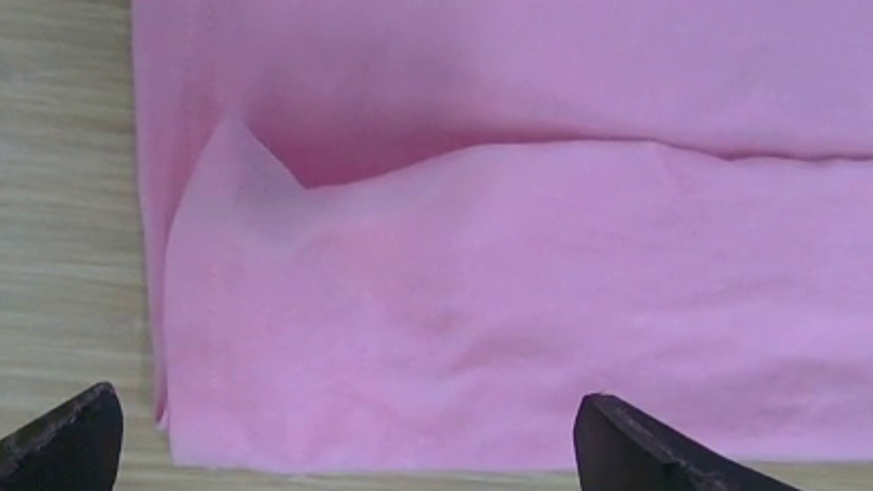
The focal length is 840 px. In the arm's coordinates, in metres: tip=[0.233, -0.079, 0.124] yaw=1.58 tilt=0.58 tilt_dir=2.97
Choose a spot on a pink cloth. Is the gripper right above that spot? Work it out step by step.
Pink cloth: at (549, 96)
Spot straight below the gripper: (316, 250)
Offset right in the image: about 0.069 m
Offset up in the image: about 0.045 m
Image right, in the arm's axes = (cos(yaw), sin(yaw)) = (cos(1.58), sin(1.58)) = (-0.009, 1.000)
Image up, in the arm's axes = (-sin(yaw), cos(yaw)) = (-1.000, -0.009)
Move = offset right * image right + offset up * image up = 0.069 * (-0.009, 1.000) + 0.045 * (-1.000, -0.009) = (-0.046, 0.069) m
Goal = tip + move = (0.233, -0.079) + (-0.046, 0.069) = (0.187, -0.010) m
Length of the move = sqrt((-0.046)^2 + 0.069^2) = 0.083 m
Lined up (within 0.02 m)? 0.083 >= 0.02, so no
